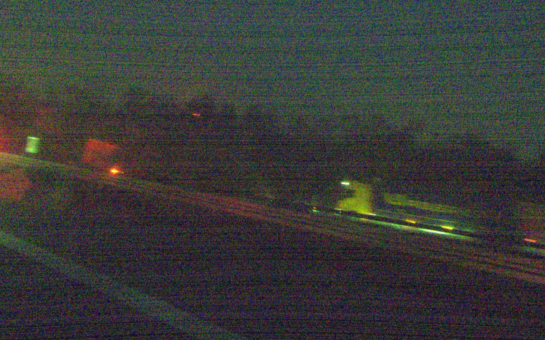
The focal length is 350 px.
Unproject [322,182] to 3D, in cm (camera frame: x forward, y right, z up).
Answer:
(4685, 658, -159)

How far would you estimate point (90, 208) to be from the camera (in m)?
8.13

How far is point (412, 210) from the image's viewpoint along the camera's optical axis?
29.3 m

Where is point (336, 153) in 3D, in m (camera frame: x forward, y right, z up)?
(50.32, 9.11, 2.29)

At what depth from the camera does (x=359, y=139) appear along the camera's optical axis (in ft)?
150

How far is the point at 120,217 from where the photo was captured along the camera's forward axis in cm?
756

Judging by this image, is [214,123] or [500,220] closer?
[500,220]

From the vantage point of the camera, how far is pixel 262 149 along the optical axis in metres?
45.8

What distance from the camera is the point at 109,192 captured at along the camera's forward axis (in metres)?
11.4

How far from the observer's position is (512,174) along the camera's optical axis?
4626 cm

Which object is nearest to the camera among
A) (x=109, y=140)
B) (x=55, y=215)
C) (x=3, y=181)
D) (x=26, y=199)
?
(x=55, y=215)

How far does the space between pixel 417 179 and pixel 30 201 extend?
27.6 metres

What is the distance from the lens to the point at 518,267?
4.81 meters

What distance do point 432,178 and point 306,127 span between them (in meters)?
20.5

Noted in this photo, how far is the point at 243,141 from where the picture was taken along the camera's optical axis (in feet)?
153

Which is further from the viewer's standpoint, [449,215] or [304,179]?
[304,179]

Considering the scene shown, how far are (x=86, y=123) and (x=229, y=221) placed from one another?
5416 cm

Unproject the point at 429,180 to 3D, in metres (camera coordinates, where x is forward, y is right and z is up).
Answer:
(29.19, 12.94, -0.85)

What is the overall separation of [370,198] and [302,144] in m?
18.4

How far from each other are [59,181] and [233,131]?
114 ft

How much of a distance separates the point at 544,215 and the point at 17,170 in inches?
1353

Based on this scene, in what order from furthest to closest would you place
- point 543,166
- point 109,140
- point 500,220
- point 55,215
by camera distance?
point 109,140 → point 543,166 → point 500,220 → point 55,215

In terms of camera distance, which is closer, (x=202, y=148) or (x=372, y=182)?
(x=372, y=182)
